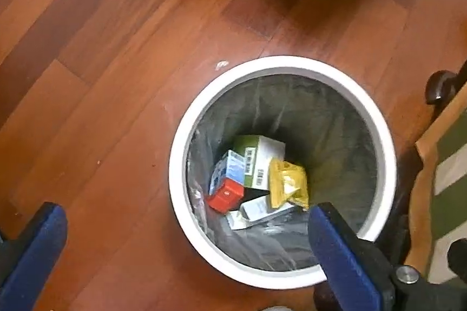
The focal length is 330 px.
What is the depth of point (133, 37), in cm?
67.9
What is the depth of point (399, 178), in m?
0.546
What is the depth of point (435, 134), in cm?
44.5
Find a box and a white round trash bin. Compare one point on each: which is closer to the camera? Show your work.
Box: at (259, 150), depth ≈ 50.2 cm
White round trash bin: at (304, 103), depth ≈ 40.3 cm
Depths: 40.3 < 50.2
Closer: white round trash bin
